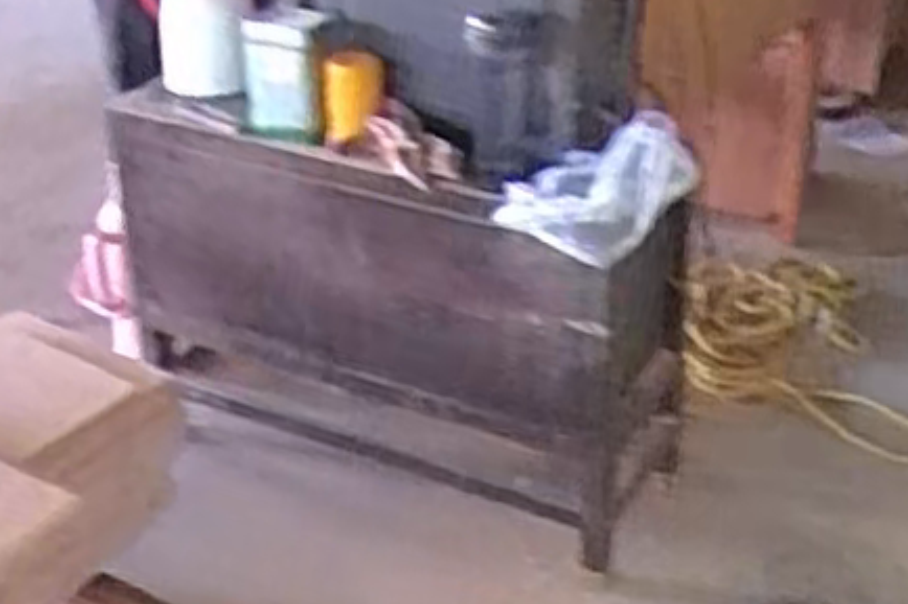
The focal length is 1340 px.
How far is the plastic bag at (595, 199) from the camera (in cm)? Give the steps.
Edge pixels: (493, 223), (675, 124)
Real span ≈ 26.3 cm
Span in pixels = sqrt((675 - 493)^2 + (223 - 124)^2) = 207 px
Depth = focal length * real span / span in pixels = 1340 * 26.3 / 207 = 170.3 cm
